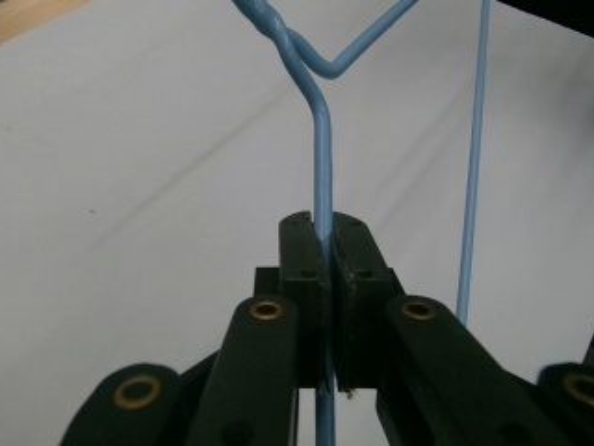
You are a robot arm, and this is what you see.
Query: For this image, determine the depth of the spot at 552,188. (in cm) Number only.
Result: 31
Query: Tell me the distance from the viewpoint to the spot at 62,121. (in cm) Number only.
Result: 30
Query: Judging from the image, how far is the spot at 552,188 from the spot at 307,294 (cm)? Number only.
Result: 30
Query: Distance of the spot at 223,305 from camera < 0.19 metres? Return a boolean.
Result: False
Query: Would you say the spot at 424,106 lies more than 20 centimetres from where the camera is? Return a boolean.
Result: True
